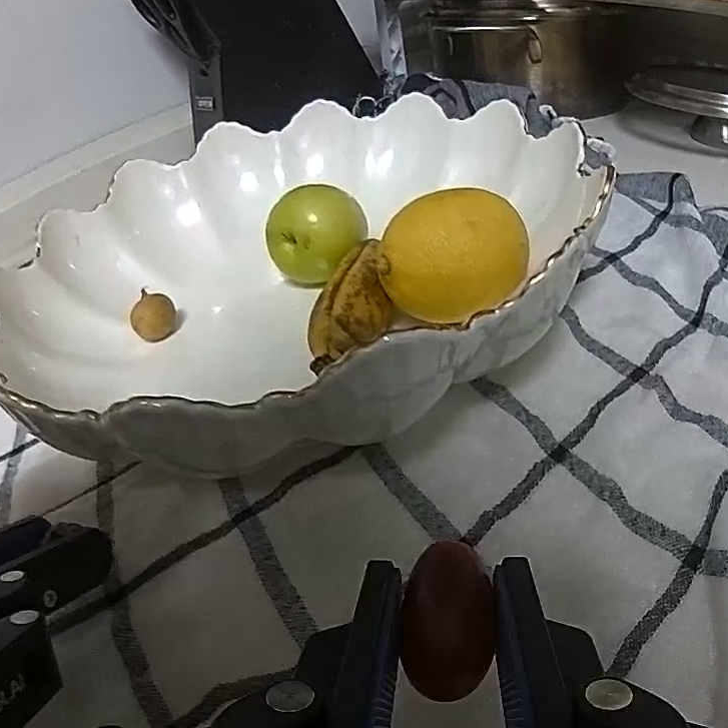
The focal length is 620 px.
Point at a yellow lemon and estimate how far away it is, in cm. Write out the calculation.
Position in the image: (455, 248)
Opposite edges: (384, 260), (529, 251)
Size in pixels = sqrt((529 - 384)^2 + (260 - 251)^2) = 145 px
Real size ≈ 5.5 cm
Depth = focal length * real size / size in pixels = 620 * 5.5 / 145 = 23.5 cm
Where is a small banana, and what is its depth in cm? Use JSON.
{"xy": [354, 311], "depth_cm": 22.3}
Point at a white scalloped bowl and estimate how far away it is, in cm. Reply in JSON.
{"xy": [82, 361], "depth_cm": 25.3}
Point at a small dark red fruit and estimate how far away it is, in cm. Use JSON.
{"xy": [449, 601], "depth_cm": 10.9}
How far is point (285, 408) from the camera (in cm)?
15.1
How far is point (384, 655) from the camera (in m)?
0.09
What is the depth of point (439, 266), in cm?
22.1
